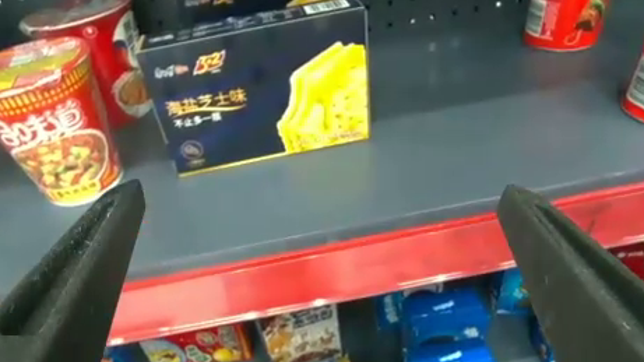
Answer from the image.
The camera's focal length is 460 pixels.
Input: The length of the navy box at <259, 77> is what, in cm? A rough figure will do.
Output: 15 cm.
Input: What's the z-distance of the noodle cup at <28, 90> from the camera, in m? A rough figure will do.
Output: 0.28 m.
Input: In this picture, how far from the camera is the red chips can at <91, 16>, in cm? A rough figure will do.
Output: 37 cm.
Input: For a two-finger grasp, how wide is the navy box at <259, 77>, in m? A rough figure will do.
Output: 0.10 m.
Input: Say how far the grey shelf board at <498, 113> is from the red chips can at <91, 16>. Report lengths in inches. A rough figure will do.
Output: 14 in.
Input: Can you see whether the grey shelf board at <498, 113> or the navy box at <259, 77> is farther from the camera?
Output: The grey shelf board.
